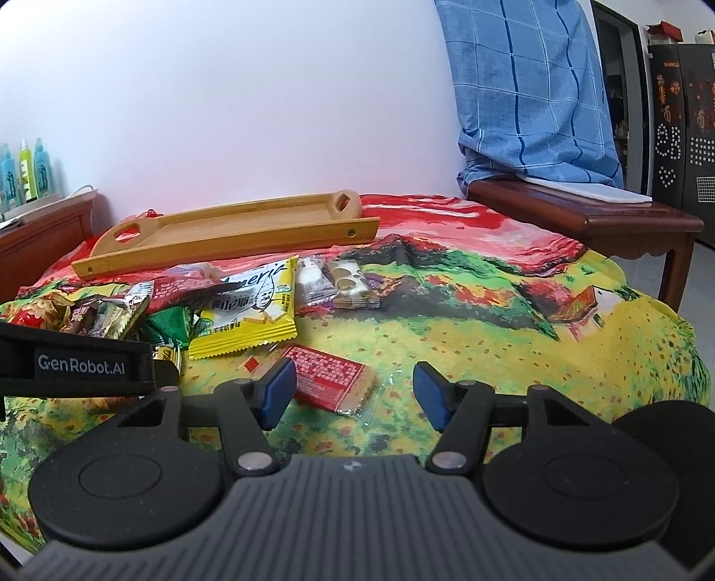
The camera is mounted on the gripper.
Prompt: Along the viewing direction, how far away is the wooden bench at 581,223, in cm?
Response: About 37.8 cm

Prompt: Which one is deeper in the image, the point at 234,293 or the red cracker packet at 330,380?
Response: The point at 234,293

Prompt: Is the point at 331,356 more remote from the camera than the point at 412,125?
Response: No

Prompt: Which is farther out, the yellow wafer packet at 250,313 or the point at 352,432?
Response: The yellow wafer packet at 250,313

